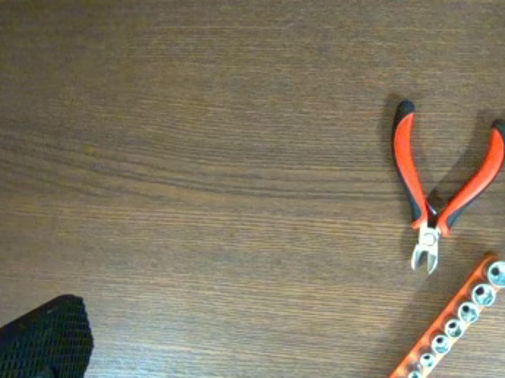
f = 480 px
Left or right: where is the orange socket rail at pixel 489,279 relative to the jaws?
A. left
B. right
B.
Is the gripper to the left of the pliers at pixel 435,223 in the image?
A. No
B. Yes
B.
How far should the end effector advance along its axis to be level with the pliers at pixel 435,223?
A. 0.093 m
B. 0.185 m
B.
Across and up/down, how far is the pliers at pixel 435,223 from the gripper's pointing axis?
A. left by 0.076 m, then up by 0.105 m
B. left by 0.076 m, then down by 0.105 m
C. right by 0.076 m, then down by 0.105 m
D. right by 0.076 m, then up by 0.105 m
C.
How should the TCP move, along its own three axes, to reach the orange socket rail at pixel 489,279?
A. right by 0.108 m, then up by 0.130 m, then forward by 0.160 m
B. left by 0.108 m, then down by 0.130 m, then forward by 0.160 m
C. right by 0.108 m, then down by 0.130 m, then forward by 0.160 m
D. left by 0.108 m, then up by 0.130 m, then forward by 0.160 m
C.
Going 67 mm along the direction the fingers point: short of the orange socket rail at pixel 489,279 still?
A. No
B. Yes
B.
